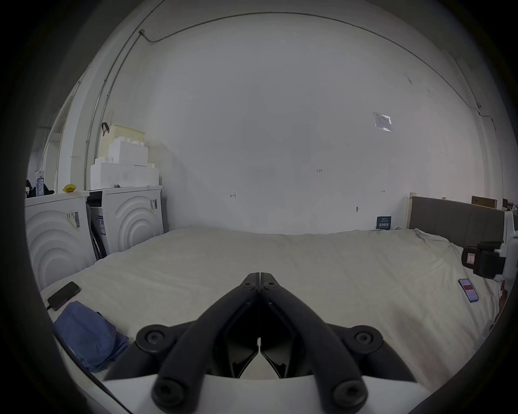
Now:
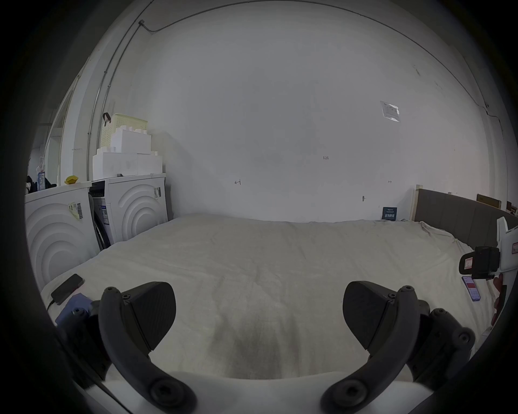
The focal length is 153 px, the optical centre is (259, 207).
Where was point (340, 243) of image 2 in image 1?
[334, 254]
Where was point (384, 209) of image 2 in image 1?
[378, 218]
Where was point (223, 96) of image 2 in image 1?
[219, 110]
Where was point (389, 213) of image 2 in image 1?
[384, 223]
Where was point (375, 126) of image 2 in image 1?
[367, 137]
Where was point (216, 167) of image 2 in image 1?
[211, 181]
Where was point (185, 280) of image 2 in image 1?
[181, 291]
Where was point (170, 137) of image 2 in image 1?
[166, 150]
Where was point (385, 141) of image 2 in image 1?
[377, 152]
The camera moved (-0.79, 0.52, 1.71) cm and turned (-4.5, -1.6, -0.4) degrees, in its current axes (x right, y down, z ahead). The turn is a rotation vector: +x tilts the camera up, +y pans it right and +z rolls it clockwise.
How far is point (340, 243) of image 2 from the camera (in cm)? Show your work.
Match in image 1: (334, 254)
Lens distortion: too large to triangulate
Estimated depth ≈ 65.9 cm
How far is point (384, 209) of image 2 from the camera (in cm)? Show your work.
Match in image 1: (378, 218)
Lens distortion: too large to triangulate
Estimated depth ≈ 101.1 cm
